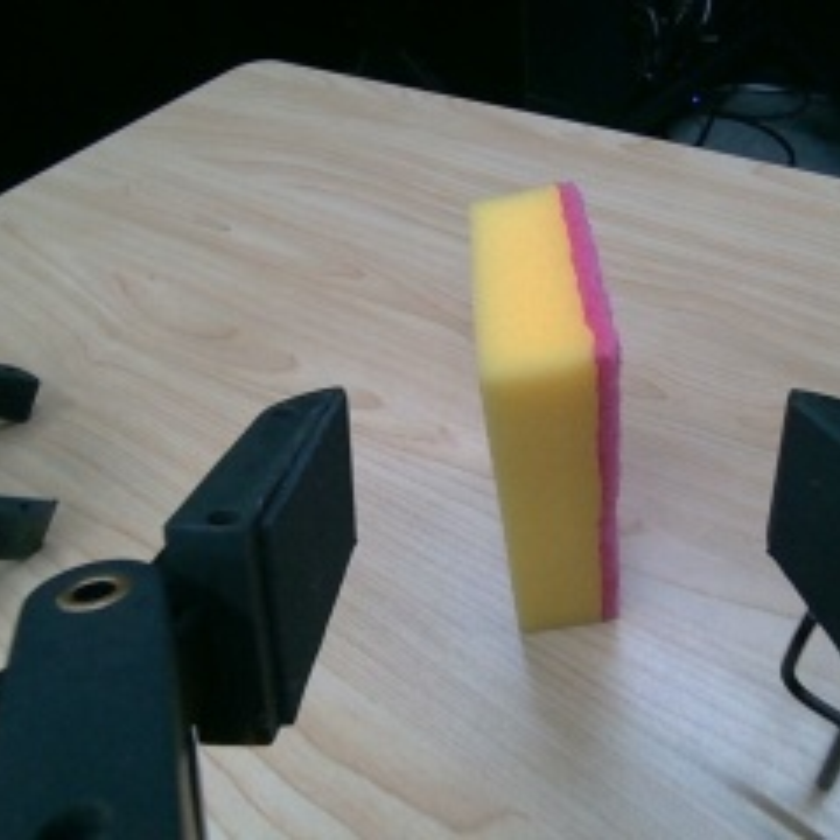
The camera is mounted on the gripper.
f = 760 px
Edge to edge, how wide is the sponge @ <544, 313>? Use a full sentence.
To grasp the sponge @ <544, 313>, the gripper must open about 2.8 centimeters.
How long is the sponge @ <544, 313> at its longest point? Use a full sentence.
Measured along its longest side, the sponge @ <544, 313> is about 12.2 centimeters.
